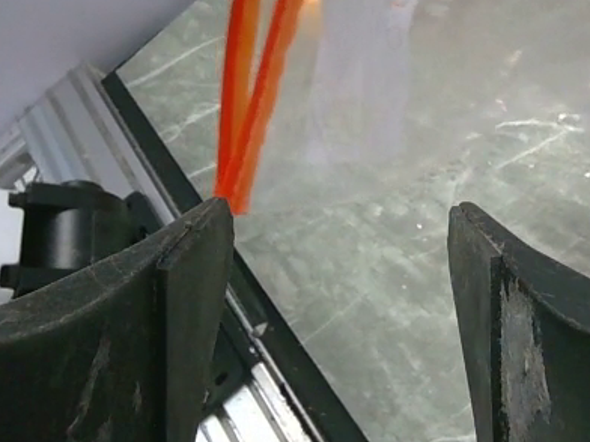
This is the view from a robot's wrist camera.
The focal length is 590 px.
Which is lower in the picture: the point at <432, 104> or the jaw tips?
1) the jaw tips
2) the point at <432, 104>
1
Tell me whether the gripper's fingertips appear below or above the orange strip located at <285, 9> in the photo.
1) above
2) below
2
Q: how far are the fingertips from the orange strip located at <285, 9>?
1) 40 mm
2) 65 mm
2
